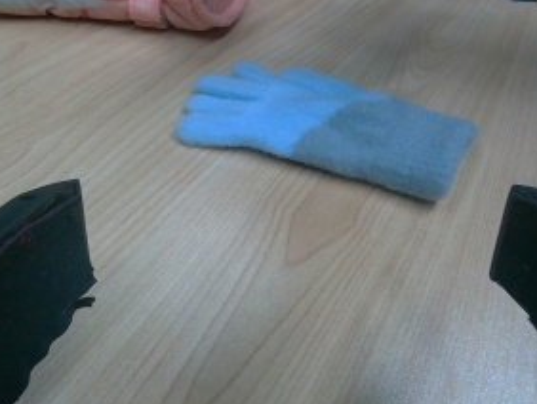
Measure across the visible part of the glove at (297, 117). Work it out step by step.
True span ~ 12.8 cm
Edges: (194, 94), (463, 156)
Span in pixels = sqrt((463 - 194)**2 + (156 - 94)**2) = 276 px
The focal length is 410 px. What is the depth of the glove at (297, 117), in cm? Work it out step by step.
Distance = focal length * true span / span in pixels = 410 * 12.8 / 276 = 19.0 cm
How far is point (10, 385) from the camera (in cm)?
6.4
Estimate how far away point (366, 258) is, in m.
0.149
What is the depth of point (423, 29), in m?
0.298
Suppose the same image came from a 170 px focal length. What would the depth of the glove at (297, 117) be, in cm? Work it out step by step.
Distance = focal length * true span / span in pixels = 170 * 12.8 / 276 = 7.9 cm
